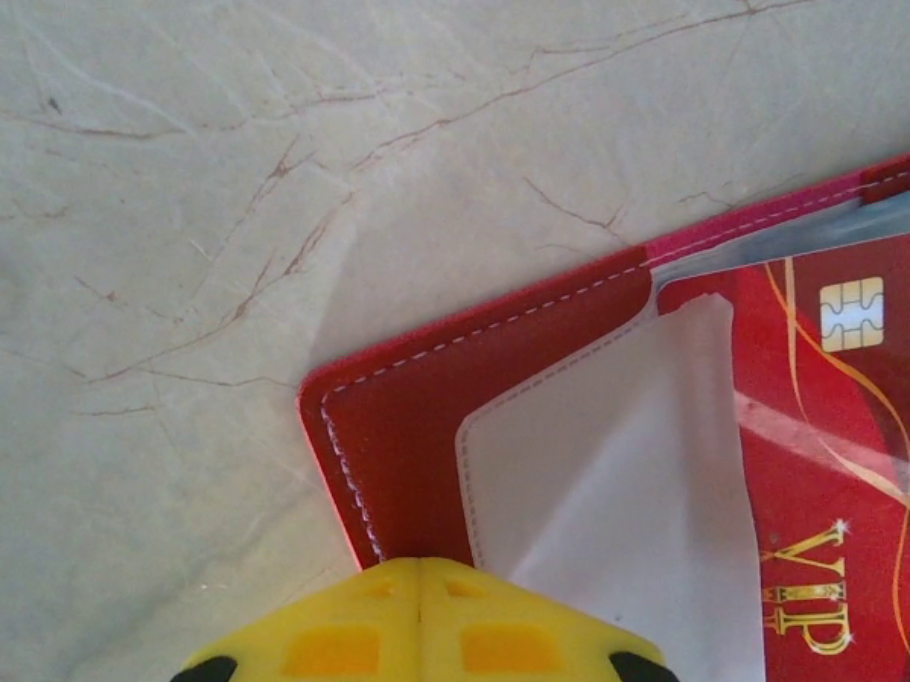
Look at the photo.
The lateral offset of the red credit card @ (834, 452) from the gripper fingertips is 7.0cm right.
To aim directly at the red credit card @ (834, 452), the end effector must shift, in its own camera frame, up.
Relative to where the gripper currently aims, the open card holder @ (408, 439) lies 0.2cm left and 2.5cm up.
